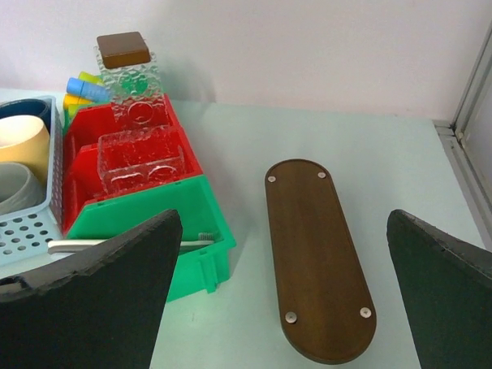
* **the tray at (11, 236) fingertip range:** 40.5 centimetres.
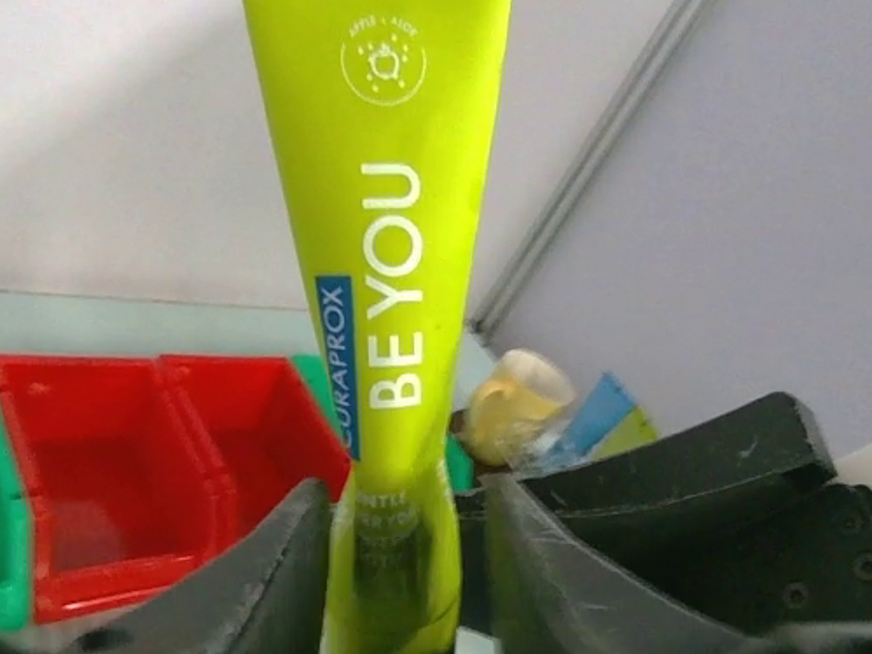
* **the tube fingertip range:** 8.0 centimetres.
